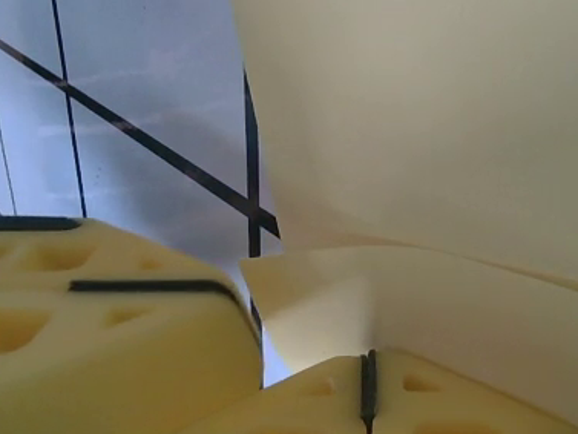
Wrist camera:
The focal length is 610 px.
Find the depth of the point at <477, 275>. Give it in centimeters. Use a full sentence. From the viewpoint of this photo, the point at <477, 275> is 7.4 cm away.
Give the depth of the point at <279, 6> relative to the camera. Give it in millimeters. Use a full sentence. The camera sees the point at <279, 6> at a depth of 92 mm.
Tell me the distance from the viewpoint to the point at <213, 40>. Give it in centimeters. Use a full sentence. The distance from the camera to the point at <213, 40> is 11.0 cm.
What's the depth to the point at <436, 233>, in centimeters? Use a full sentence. The point at <436, 233> appears at a camera distance of 7.9 cm.
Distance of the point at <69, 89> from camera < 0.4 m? yes
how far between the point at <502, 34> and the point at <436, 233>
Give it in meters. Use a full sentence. A string stretched from the point at <502, 34> to the point at <436, 233> would measure 0.028 m.
